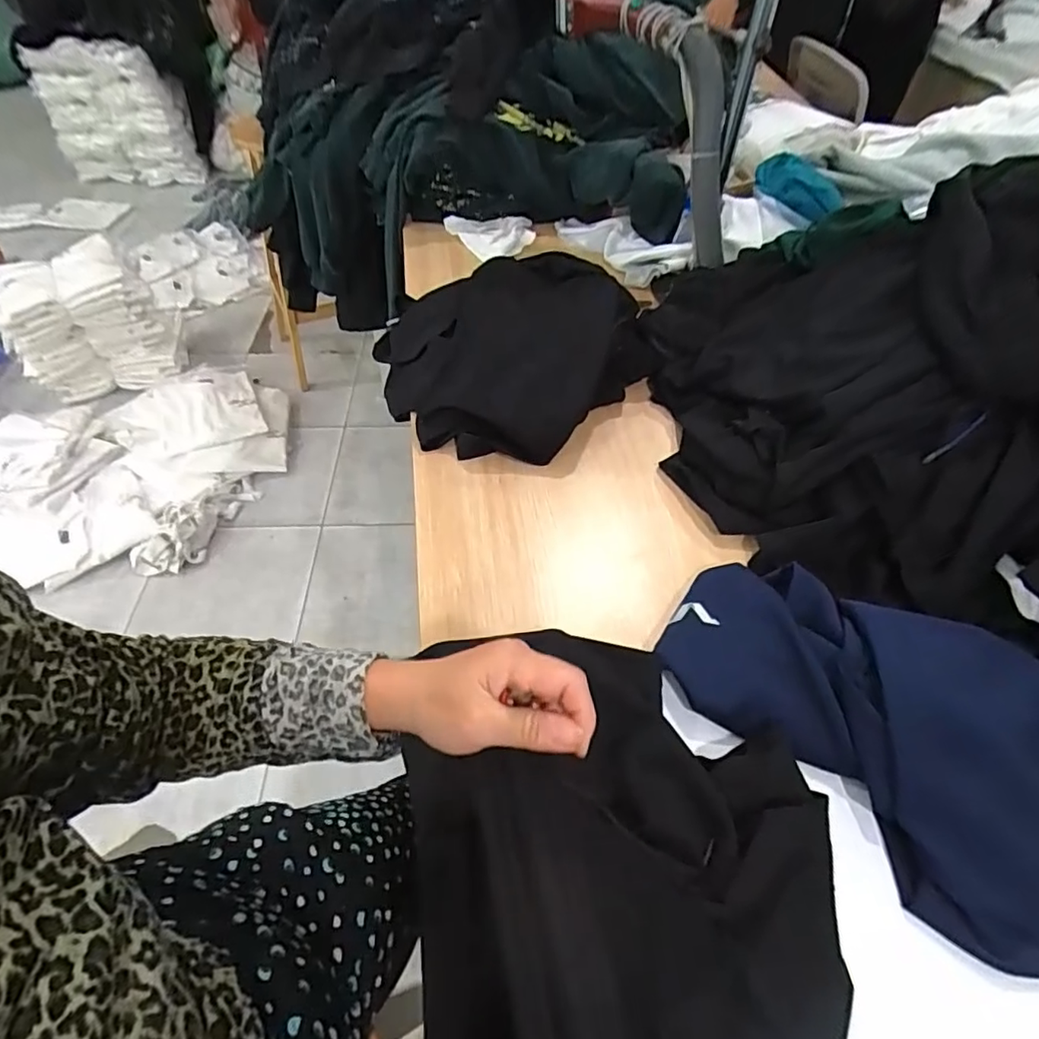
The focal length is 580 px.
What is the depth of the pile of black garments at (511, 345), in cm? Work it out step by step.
Edge pixels: (373, 354), (649, 354)
Actual size: about 37.7 cm
Size in the image = 649 - 373 = 276 px
Distance from the camera = focal length * actual size / size in the image = 580 * 37.7 / 276 = 79.2 cm
